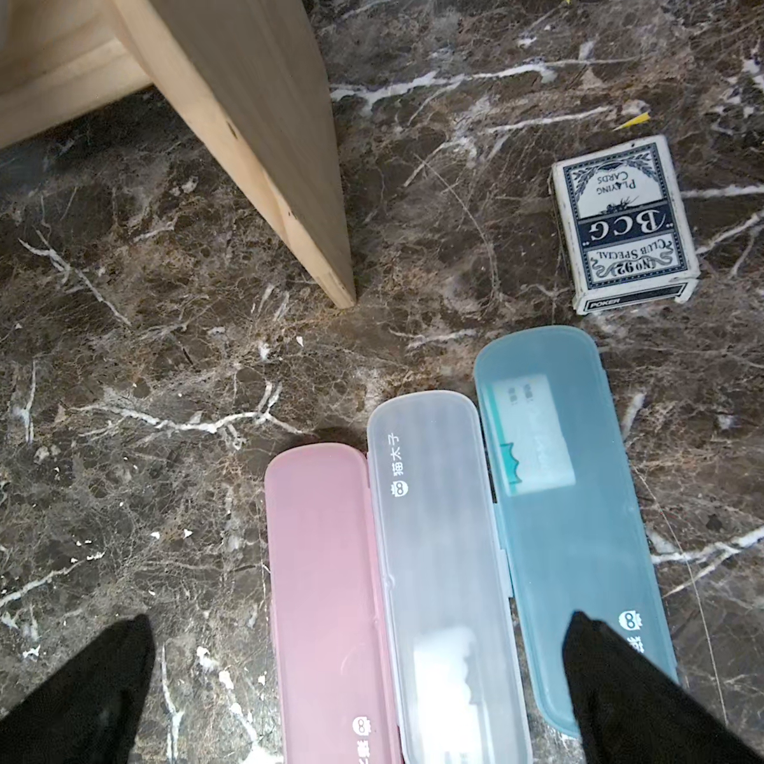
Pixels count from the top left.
(1) How much should the hand move in the plane at right angles to the fingers to point right at the playing-card box seen at (619, 222)? (Unit: cm)
Solution: 16.4 centimeters right, 5.8 centimeters up.
(2) would 40 centimeters of forward travel leave the gripper short of the playing-card box seen at (619, 222)
Yes or no?
Solution: No.
